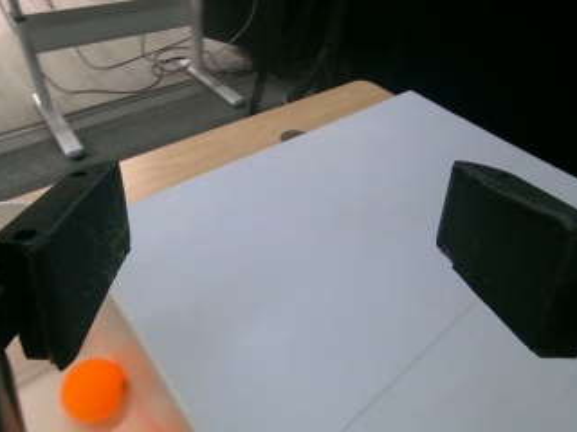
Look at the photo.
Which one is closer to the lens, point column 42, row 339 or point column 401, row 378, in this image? point column 42, row 339
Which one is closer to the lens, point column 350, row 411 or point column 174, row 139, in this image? point column 350, row 411
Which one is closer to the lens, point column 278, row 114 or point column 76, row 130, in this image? point column 278, row 114
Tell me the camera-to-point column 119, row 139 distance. 63.9 in
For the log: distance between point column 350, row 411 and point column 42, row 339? 10.8 in
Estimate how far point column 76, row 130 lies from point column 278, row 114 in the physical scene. 53.5 in
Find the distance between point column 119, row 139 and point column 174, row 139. 9.0 in
